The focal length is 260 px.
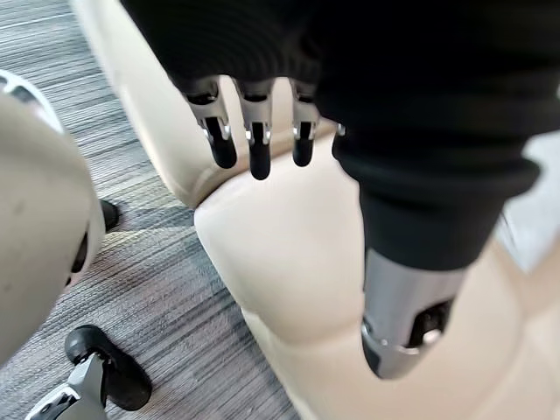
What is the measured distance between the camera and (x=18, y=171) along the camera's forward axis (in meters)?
0.18

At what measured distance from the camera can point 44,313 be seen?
0.22 meters

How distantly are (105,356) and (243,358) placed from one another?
283mm

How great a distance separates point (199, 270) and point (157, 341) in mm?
167

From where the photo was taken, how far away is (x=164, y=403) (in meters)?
0.56

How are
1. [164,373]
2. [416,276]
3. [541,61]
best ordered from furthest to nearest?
1. [164,373]
2. [416,276]
3. [541,61]

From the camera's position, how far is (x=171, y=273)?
1.947ft

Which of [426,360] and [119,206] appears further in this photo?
[119,206]

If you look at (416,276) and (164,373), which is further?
(164,373)

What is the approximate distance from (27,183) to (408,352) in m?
0.25

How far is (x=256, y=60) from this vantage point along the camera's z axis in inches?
2.58

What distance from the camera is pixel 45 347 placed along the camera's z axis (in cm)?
49.4

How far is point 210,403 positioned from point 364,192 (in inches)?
27.69

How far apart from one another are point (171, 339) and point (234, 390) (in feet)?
0.64

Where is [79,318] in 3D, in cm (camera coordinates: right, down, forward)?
(-41.0, 19.7, 51.9)

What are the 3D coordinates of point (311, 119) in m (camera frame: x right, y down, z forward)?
(0.013, -0.054, 0.145)

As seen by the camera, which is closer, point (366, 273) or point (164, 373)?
point (366, 273)

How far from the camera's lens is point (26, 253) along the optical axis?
0.19 metres

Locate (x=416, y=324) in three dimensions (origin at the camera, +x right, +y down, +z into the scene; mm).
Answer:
(36, 30, 74)

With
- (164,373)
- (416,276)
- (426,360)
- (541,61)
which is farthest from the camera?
(164,373)

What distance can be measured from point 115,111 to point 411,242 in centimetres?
71.7

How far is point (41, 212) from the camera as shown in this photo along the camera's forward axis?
0.640 feet

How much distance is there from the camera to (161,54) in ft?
0.23
